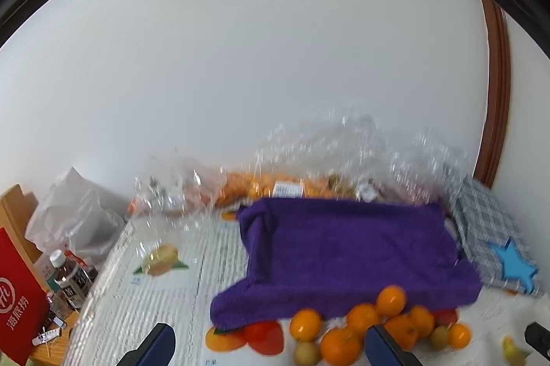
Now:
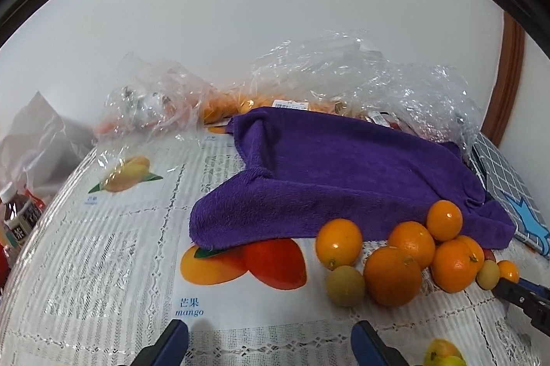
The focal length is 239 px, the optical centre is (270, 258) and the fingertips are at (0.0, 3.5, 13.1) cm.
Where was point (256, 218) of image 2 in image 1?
[253, 309]
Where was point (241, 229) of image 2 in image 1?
[243, 315]
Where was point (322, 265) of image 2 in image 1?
[294, 339]
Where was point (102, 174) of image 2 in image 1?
[141, 259]
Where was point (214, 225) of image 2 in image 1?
[225, 313]
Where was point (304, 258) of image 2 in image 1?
[283, 334]
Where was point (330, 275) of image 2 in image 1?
[297, 347]
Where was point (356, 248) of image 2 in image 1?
[315, 329]
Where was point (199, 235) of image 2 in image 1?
[216, 319]
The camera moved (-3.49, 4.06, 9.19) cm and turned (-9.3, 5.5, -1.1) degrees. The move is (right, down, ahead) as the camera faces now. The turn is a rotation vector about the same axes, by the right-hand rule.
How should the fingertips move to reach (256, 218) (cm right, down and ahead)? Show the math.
In image 1: (253, 309)
Lens distortion: small
Corrected for the turn = (253, 309) rotated by (9.3, -5.5, 1.1) degrees = (230, 269)
Disparity in y = 269 - 218 = 51 px
Pixels from centre = 269 - 258 = 11 px
Depth = (focal length * move down - pixels from centre * move ahead) / disparity = (239 * 4.06 - 11 * 9.19) / 51 = (970.34 - 101.09) / 51 = 869.25 / 51 = 17.0 cm
Right of the camera = (x - centre x) * depth / focal length = (256 - 270) * 17.0 / 239 = -1.0 cm
Down from the camera = (y - centre y) * depth / focal length = (218 - 258) * 17.0 / 239 = -2.8 cm
Offset = (right, down, depth) - fingertips = (-1.0, -2.8, 17.0) - (0.0, 3.5, 13.1) = (-1.0, -6.3, 3.9) cm
Would the fingertips close on that exact spot? no
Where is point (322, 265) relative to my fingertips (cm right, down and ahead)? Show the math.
In image 1: (294, 339)
Lens distortion: small
Corrected for the turn = (294, 339) rotated by (9.3, -5.5, 1.1) degrees = (269, 298)
Disparity in x = 269 - 322 = -53 px
Pixels from centre = 269 - 270 = -1 px
Depth = (focal length * move right - pixels from centre * move ahead) / disparity = (239 * (-3.49) - (-1) * 9.19) / (-53) = (-834.11 - (-9.19)) / (-53) = -824.92 / (-53) = 15.6 cm
Right of the camera = (x - centre x) * depth / focal length = (322 - 270) * 15.6 / 239 = 3.4 cm
Down from the camera = (y - centre y) * depth / focal length = (265 - 258) * 15.6 / 239 = 0.5 cm
Offset = (right, down, depth) - fingertips = (3.4, 0.5, 15.6) - (0.0, 3.5, 13.1) = (3.4, -3.0, 2.5) cm
Would the fingertips close on that exact spot? no
